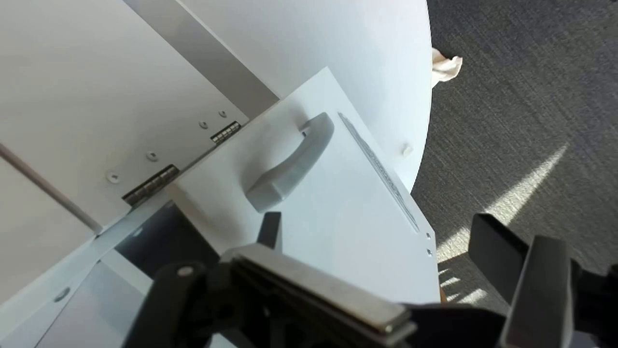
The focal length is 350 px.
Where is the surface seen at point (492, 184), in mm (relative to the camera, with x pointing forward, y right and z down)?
(1213, 623, 28)

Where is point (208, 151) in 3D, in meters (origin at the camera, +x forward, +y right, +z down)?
(0.263, -0.076, -0.019)

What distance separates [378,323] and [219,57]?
0.40 metres

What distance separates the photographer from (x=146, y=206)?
0.20 meters

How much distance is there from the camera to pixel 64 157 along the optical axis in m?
0.18

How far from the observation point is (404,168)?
499mm

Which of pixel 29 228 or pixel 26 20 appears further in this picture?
pixel 26 20

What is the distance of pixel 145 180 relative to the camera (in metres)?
0.21

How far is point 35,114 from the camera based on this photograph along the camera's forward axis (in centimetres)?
18.6

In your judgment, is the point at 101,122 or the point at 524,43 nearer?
the point at 101,122

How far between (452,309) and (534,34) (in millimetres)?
1163

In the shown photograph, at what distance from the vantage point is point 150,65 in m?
0.28

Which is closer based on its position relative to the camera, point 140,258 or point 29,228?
point 29,228

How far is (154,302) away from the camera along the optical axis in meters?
0.10

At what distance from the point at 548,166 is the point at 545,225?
0.23 metres

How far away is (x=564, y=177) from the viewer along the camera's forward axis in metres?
1.14

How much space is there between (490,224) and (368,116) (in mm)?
341

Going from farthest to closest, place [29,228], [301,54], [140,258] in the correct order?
[301,54], [140,258], [29,228]

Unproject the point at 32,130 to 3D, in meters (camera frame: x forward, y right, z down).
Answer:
(0.180, -0.141, -0.023)

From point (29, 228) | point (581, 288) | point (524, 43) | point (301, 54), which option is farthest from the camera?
point (524, 43)

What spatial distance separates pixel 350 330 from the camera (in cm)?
7.9

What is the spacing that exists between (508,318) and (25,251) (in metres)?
0.18

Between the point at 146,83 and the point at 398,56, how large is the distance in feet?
0.97
